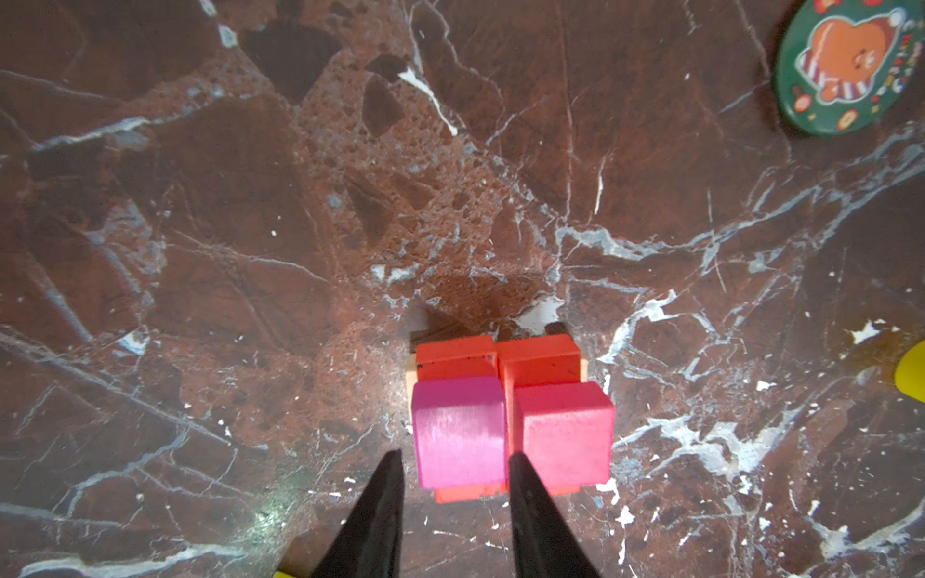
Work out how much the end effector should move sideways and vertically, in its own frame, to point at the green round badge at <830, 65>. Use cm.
13.2 to the right and 10.2 up

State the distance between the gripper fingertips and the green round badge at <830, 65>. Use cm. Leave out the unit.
18.1

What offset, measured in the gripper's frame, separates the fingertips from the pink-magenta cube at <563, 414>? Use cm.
3.4 to the right, 0.7 up and 1.4 forward

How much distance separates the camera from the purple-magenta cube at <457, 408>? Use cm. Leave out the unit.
10.3

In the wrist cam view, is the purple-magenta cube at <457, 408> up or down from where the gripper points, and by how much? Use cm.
1.0 up

